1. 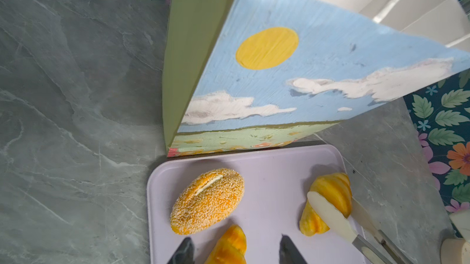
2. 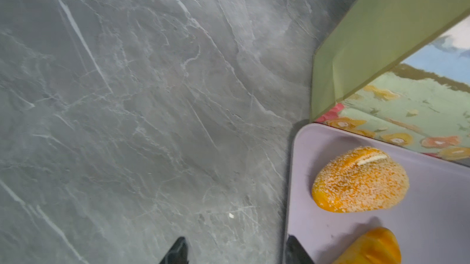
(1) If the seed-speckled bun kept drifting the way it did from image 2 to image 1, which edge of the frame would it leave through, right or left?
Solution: Left
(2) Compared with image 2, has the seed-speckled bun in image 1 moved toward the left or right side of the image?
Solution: Left
